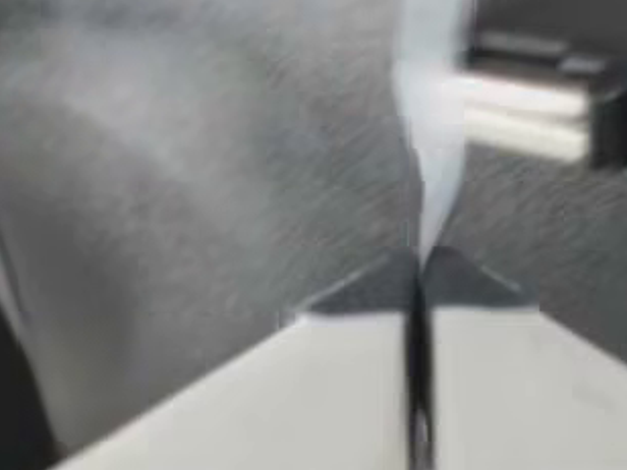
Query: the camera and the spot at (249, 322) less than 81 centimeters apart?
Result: Yep.
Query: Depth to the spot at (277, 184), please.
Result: About 30.2 centimeters.
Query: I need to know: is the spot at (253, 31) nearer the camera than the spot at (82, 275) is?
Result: Yep.
